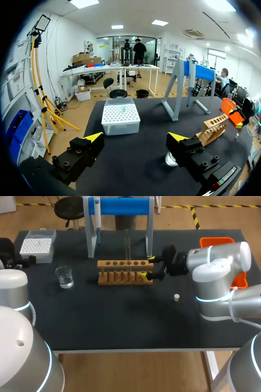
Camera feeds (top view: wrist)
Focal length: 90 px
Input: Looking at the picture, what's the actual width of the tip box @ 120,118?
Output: 13.0 cm or so.
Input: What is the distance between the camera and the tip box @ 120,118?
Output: About 28.4 cm from the camera.
